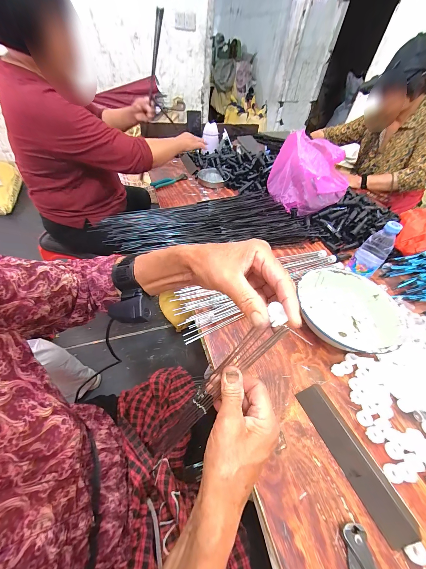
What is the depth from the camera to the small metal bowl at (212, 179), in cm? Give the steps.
Edge pixels: (197, 181), (225, 181)
Physical size parallel to the image plane ~ 11.4 cm
Size in pixels = 225 - 197 = 28 px
Focal length ~ 220 px
Depth = focal length * physical size / size in pixels = 220 * 11.4 / 28 = 89.6 cm
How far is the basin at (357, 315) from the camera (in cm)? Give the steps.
Edge pixels: (296, 288), (404, 333)
Physical size parallel to the image plane ~ 25.7 cm
Size in pixels = sqrt((404 - 296)**2 + (333 - 288)**2) = 117 px
Depth = focal length * physical size / size in pixels = 220 * 25.7 / 117 = 48.3 cm
